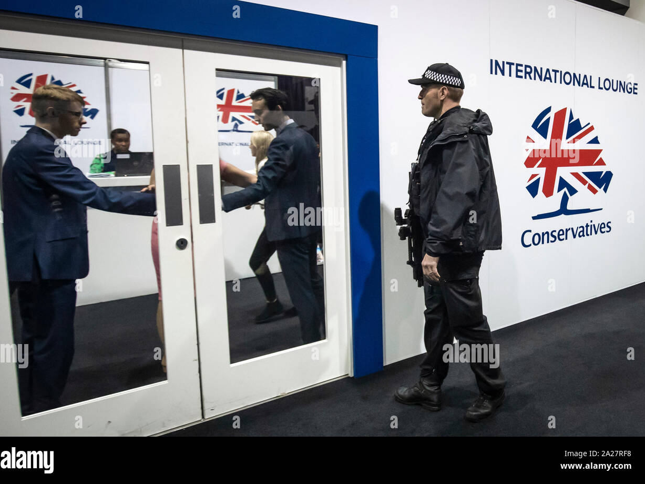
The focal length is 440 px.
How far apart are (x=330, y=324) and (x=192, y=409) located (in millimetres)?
895

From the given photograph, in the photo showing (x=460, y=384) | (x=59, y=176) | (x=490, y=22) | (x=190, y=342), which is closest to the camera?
(x=59, y=176)

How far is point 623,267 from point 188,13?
4619 mm

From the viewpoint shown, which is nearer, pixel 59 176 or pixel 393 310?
pixel 59 176

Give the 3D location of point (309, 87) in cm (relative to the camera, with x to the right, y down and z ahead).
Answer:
(-7, -86, 245)

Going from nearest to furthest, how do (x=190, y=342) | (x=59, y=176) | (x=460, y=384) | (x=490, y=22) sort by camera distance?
(x=59, y=176) < (x=190, y=342) < (x=460, y=384) < (x=490, y=22)

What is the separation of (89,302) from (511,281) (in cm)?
293

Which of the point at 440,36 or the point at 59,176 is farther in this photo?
the point at 440,36

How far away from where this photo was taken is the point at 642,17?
506 cm

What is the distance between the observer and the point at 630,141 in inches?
175

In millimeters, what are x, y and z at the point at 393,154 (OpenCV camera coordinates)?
(452, -550, 2804)

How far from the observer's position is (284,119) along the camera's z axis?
94.4 inches

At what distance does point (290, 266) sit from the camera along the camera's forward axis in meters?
2.51

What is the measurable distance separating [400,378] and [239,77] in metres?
1.94

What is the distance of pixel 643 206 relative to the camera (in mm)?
4680

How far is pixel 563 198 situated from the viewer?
381 cm

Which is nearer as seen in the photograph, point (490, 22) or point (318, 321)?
point (318, 321)

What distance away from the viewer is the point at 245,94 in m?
2.25

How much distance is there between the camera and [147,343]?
2118 millimetres

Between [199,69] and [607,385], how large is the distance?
2.78 metres

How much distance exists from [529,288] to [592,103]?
1830mm

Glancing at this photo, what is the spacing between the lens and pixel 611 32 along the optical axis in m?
4.13

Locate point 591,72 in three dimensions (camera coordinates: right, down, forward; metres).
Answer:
(2.39, -1.51, 3.98)
